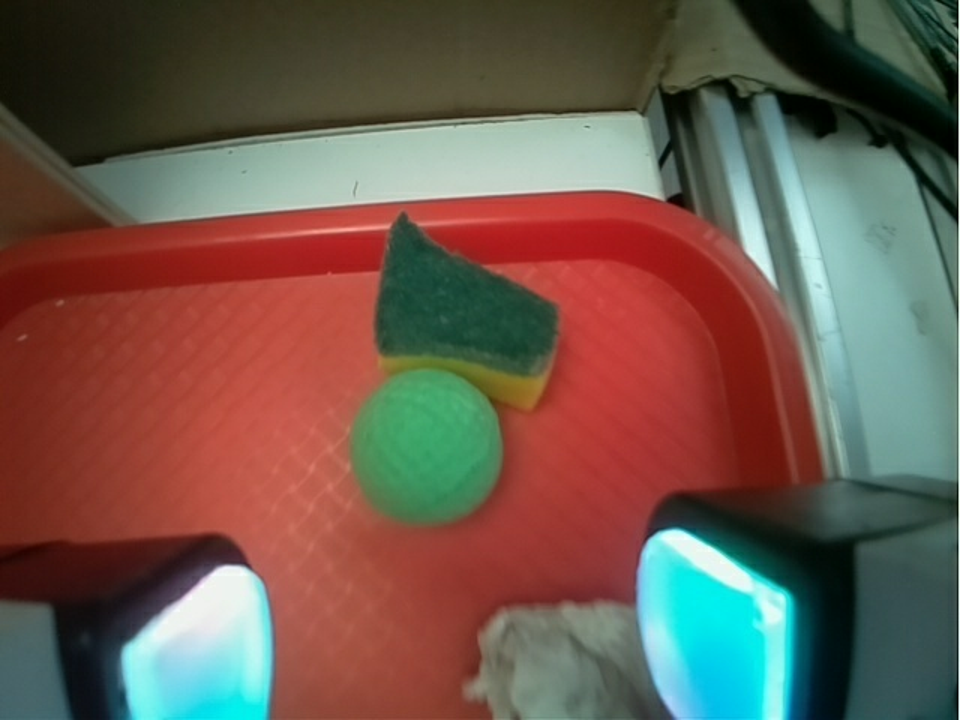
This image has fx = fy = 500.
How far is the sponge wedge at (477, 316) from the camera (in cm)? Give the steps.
Actual size ≈ 5.1 cm
Endpoints: (380, 289), (557, 338)
Size in the image = √((557 - 380)² + (338 - 289)²) = 184 px
Distance from the camera = focal length × actual size / size in the image = 500 × 5.1 / 184 = 13.9 cm
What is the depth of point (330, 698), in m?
0.14
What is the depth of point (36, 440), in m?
0.16
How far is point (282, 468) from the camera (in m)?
0.16
